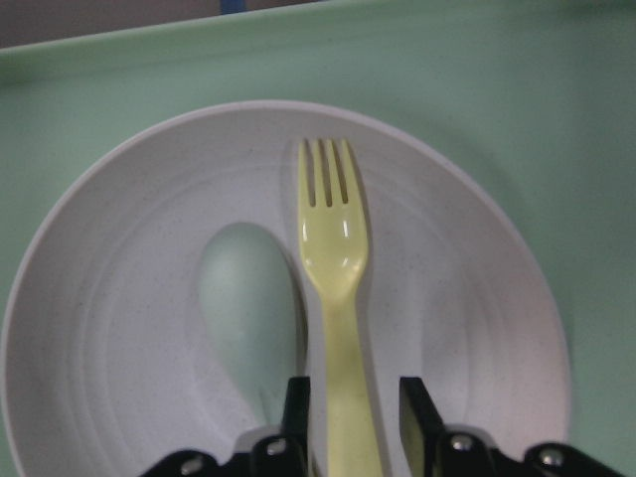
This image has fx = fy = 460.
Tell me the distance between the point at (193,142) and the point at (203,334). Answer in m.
Approx. 0.073 meters
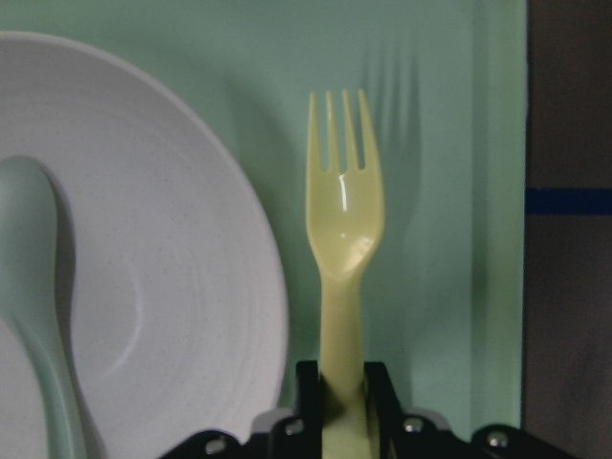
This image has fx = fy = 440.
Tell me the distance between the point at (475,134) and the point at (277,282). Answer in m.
Approx. 0.089 meters
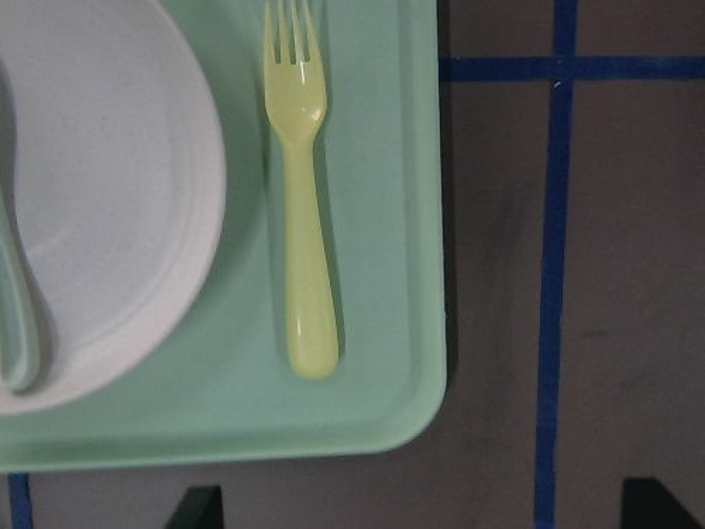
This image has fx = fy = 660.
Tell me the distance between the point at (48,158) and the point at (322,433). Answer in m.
Approx. 0.164 meters
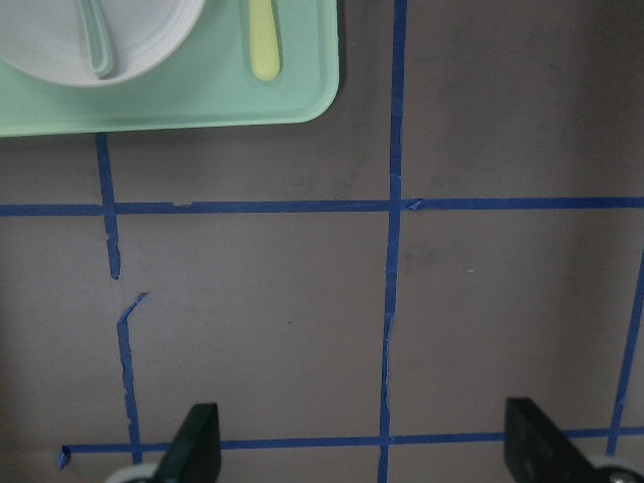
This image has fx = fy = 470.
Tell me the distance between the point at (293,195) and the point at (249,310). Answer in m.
Approx. 0.112 meters
